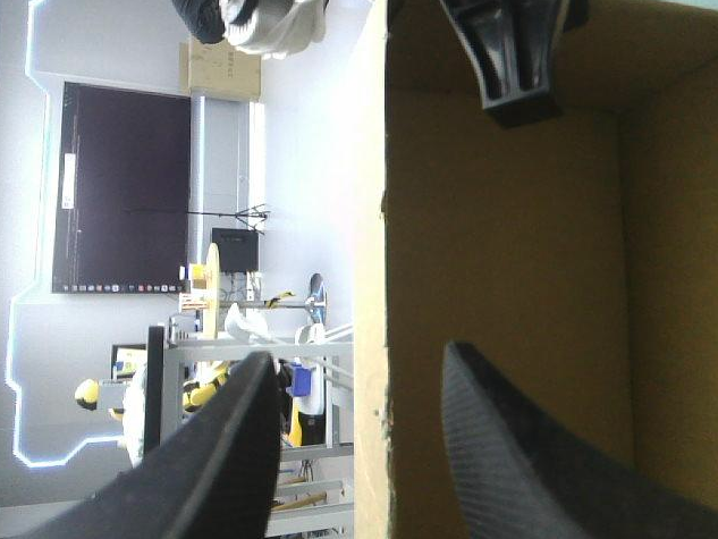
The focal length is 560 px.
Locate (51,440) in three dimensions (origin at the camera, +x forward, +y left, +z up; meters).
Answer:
(5.013, 2.688, -1.496)

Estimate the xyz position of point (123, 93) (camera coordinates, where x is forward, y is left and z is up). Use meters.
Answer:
(5.318, 2.261, 1.690)

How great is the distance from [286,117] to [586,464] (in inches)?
203.29

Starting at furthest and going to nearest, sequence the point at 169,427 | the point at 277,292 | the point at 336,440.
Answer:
the point at 277,292 > the point at 336,440 > the point at 169,427

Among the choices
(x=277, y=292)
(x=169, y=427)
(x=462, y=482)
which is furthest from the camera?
(x=277, y=292)

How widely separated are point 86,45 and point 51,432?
3.53m

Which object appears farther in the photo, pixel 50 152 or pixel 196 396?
pixel 50 152

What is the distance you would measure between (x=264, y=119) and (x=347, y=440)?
3564 mm

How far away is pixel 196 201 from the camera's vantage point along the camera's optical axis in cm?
561.6

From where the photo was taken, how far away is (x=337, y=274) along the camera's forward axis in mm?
3751

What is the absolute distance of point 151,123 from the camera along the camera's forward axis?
212.95 inches

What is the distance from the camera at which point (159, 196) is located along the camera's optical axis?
5.42 metres

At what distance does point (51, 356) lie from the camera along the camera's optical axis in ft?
16.60

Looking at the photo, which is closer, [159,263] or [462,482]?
[462,482]

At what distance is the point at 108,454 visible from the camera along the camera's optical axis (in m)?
5.14

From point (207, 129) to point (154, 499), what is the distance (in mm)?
5997

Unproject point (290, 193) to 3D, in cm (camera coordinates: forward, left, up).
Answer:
(479.8, 58.7, 65.7)

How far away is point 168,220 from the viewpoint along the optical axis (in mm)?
5456

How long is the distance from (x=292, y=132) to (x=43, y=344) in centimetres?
290.2

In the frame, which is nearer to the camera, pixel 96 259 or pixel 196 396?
pixel 196 396

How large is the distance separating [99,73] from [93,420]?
319.3 cm

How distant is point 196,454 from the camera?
0.262 feet

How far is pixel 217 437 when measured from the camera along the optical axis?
84 mm
